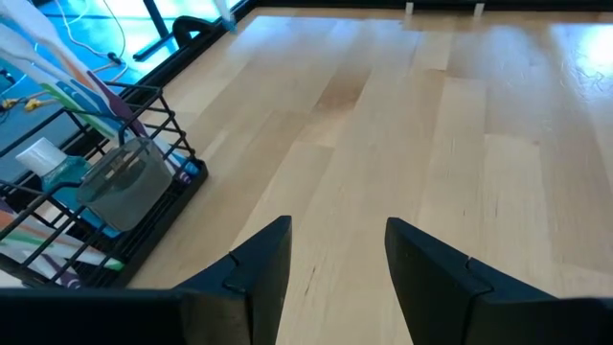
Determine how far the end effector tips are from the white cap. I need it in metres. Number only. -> 0.237
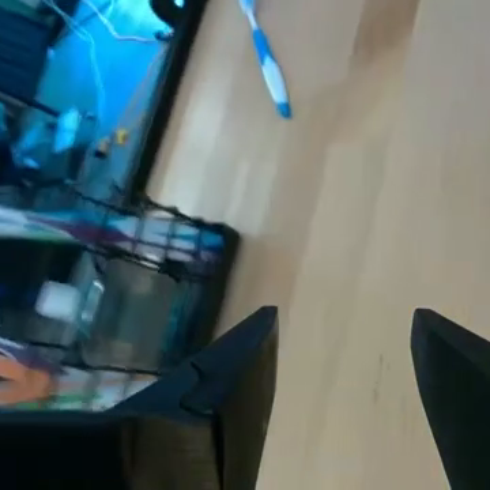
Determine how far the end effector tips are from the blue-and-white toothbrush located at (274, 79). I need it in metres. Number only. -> 0.296
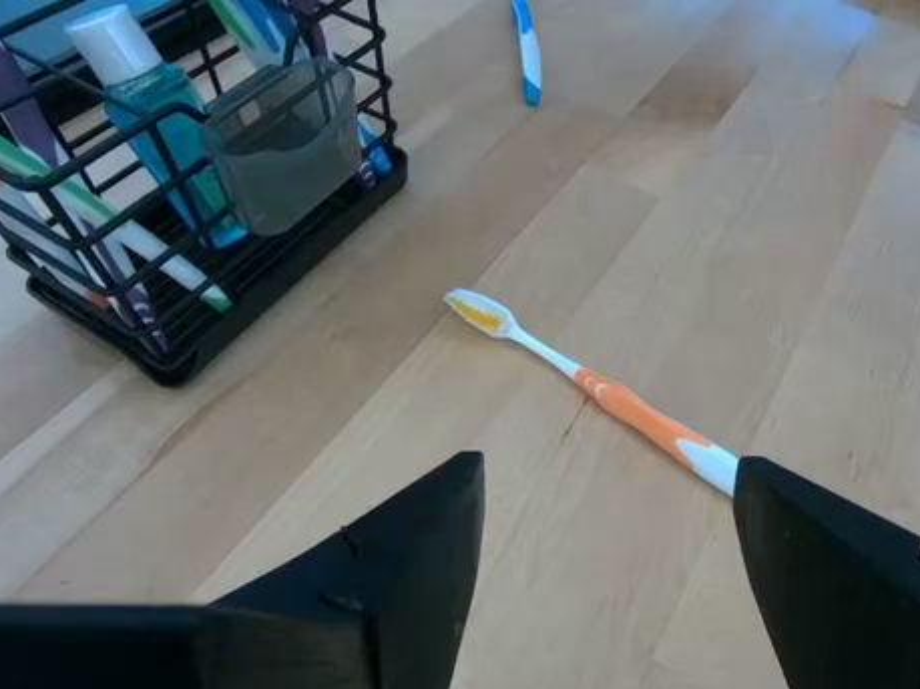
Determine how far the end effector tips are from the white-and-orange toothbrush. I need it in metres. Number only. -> 0.154
